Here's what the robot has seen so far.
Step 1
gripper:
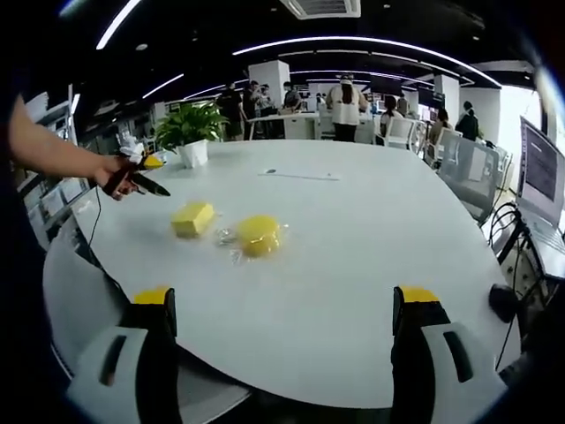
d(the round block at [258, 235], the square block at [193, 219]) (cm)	15.8
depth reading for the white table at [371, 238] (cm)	33.2
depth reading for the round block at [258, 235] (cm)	31.7
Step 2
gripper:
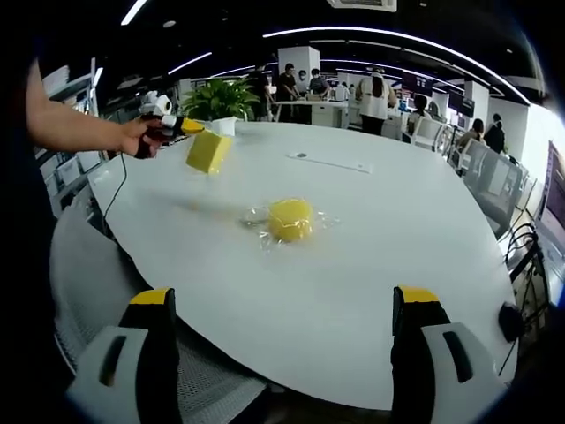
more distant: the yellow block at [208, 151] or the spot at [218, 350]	yellow block at [208, 151]
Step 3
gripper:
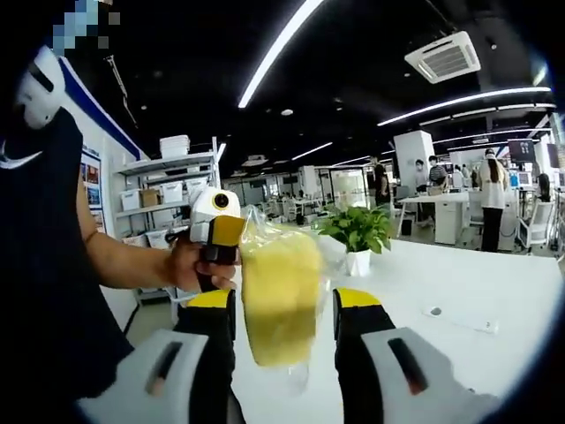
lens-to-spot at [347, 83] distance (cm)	236.8
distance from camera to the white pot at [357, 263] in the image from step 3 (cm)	75.1
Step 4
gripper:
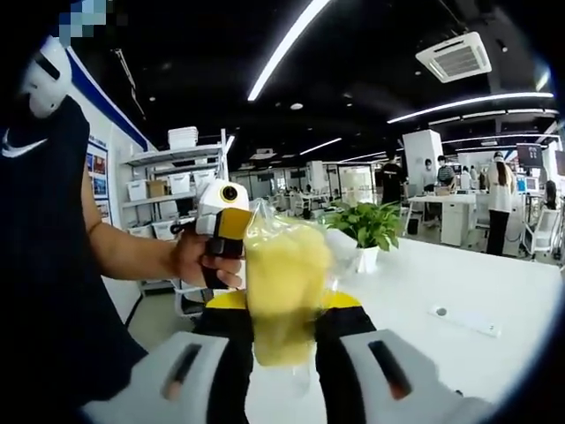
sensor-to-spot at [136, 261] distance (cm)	22.2
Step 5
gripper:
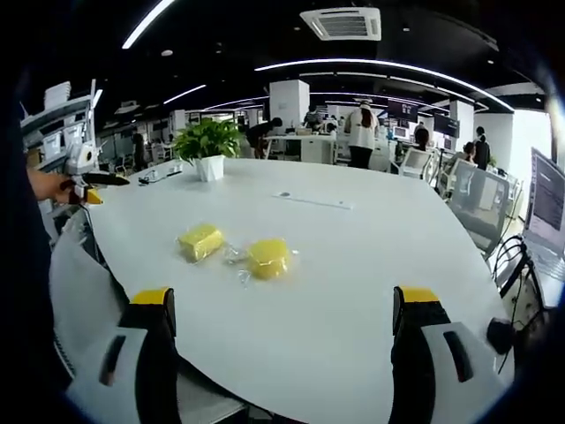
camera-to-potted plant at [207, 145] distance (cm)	78.2
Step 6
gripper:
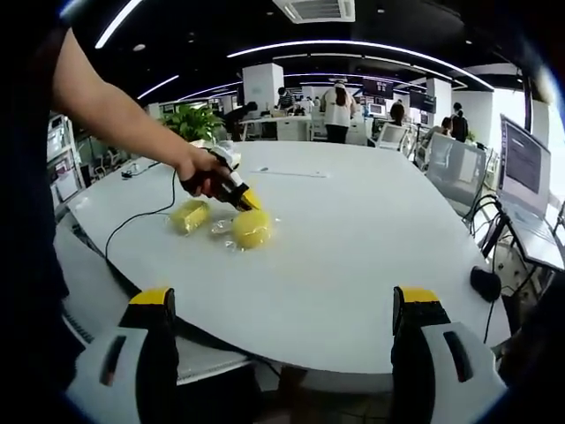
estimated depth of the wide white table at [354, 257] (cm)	30.6
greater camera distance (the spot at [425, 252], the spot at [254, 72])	spot at [254, 72]
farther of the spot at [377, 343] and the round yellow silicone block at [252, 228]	round yellow silicone block at [252, 228]
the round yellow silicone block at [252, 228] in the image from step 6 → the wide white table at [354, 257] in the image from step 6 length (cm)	19.8
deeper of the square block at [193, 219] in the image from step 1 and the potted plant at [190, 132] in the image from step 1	potted plant
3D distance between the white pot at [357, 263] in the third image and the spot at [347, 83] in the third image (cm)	285.0
